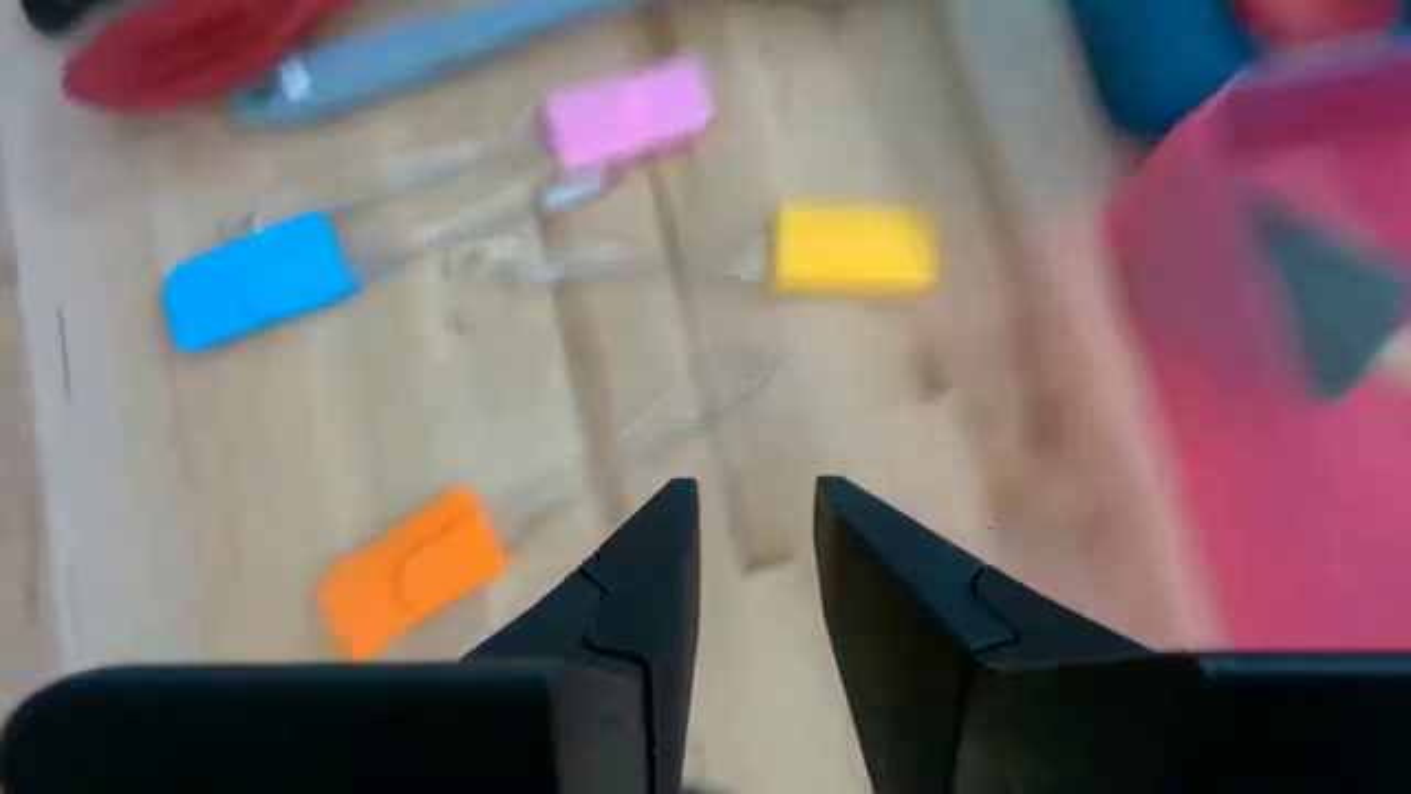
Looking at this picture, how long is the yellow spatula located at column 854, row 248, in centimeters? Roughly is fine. 6
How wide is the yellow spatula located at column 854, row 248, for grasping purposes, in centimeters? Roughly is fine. 3
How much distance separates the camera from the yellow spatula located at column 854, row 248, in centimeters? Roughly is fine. 26
